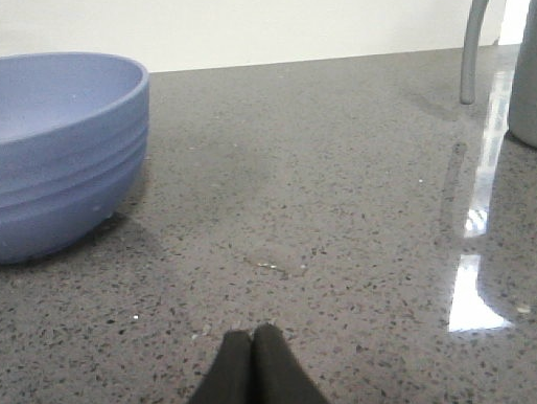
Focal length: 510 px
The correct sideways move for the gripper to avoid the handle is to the left.
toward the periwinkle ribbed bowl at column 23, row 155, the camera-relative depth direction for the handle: closer
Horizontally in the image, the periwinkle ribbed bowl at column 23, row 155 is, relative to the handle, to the left.
